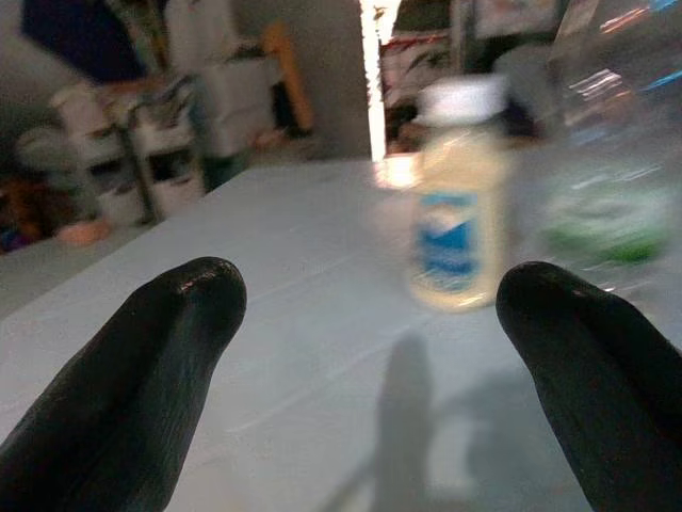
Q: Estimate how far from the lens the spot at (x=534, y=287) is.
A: Depth: 8.8 centimetres.
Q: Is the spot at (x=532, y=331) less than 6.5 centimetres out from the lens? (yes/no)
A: No.
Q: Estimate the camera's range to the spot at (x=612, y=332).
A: The spot at (x=612, y=332) sits about 6.8 centimetres away.
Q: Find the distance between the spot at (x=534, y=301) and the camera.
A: Its depth is about 8.7 centimetres.
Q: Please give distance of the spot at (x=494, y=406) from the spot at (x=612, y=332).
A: My estimate is 16.3 centimetres.
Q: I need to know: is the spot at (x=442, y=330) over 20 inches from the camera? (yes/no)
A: No.
